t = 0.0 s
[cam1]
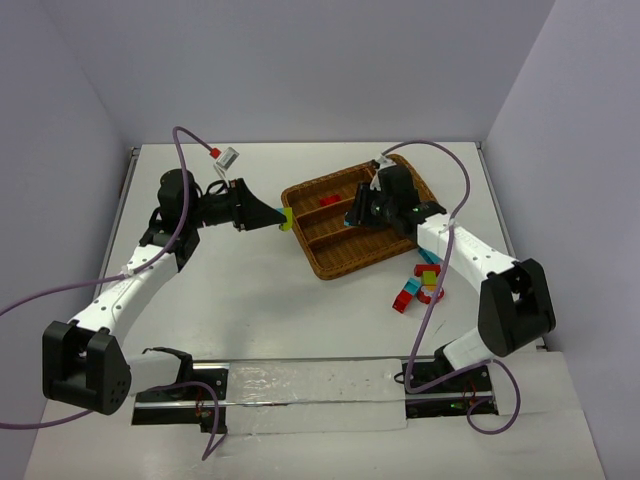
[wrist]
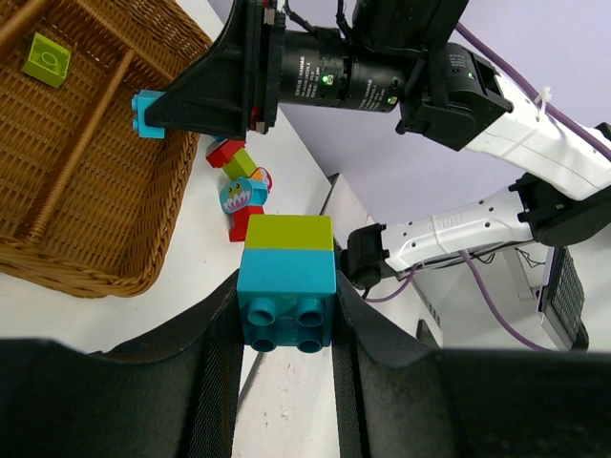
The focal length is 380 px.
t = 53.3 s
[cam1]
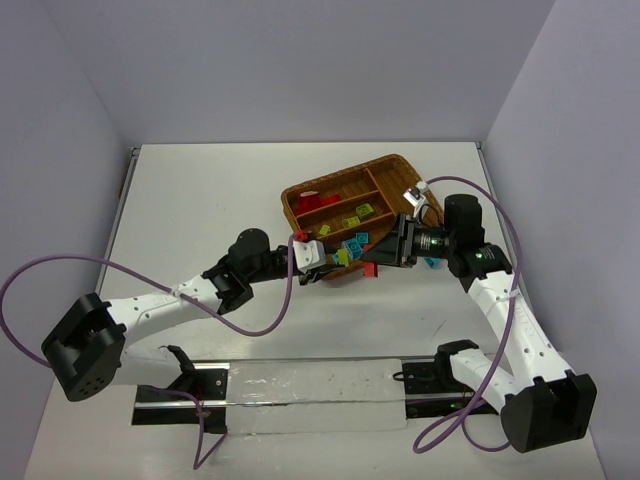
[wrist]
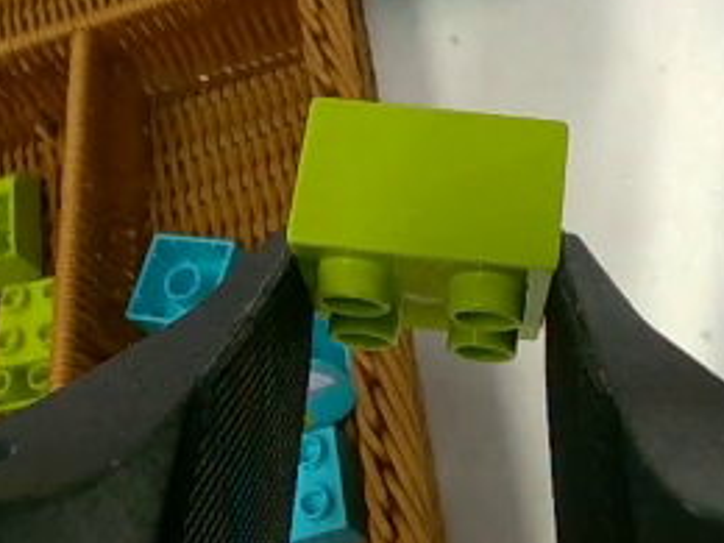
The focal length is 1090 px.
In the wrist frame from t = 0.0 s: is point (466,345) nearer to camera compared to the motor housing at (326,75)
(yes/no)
No
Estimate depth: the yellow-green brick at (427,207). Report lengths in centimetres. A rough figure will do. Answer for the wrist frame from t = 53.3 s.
~13 cm
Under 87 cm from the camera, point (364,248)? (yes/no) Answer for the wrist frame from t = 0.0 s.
Yes
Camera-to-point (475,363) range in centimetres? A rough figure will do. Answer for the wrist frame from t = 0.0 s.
~3 cm
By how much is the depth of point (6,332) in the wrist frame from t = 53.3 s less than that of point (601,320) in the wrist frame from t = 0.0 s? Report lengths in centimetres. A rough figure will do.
61 cm
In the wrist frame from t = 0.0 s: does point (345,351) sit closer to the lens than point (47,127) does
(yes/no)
Yes
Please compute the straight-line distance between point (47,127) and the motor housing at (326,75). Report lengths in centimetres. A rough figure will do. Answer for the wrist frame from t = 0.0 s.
~28 cm
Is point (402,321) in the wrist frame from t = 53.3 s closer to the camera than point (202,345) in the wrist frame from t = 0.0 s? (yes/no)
No
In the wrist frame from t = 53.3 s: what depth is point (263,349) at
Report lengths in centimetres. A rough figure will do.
~11 cm
